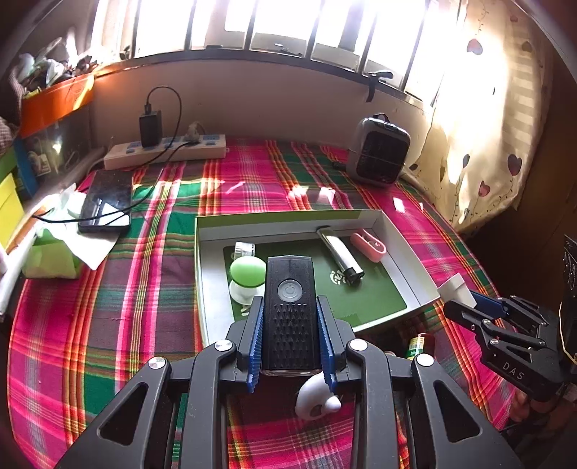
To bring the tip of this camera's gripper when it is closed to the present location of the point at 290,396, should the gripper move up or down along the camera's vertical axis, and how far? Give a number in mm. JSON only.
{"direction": "down", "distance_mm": 85}

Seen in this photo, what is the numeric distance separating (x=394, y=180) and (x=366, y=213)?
0.630ft

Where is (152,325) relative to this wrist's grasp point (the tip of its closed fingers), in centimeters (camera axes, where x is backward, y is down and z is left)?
(-3.2, 3.6, 12.1)

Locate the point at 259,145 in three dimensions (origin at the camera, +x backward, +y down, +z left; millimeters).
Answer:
(-464, -224, 64)

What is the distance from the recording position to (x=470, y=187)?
0.465 metres

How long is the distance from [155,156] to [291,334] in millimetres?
402

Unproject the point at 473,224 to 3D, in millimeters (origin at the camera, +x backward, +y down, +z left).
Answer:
(-505, -63, -569)

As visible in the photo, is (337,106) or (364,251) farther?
(337,106)

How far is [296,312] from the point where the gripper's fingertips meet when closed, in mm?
23

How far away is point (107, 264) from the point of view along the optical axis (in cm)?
18.9

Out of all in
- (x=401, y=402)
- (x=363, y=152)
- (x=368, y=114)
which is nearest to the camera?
(x=401, y=402)

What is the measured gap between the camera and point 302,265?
124 mm

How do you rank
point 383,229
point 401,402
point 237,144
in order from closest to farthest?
point 401,402 → point 383,229 → point 237,144

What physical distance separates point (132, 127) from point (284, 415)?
61.7 cm

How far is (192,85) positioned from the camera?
14.51 inches

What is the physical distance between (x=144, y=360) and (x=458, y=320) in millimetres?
271

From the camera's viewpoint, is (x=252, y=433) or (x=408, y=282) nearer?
(x=252, y=433)

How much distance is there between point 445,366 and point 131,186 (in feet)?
1.594

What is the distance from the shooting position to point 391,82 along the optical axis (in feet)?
1.452

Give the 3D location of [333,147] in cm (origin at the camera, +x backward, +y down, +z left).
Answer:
(-54.2, -25.9, -12.1)

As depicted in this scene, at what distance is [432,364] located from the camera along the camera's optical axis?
60mm

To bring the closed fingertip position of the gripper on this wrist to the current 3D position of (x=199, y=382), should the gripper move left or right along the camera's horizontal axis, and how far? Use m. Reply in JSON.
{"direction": "left", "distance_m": 0.029}

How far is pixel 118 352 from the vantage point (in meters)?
0.134

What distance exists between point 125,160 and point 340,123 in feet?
1.663

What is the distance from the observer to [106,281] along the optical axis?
17.5cm

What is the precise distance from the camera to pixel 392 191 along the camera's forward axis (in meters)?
0.443

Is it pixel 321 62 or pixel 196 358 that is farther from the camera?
pixel 321 62
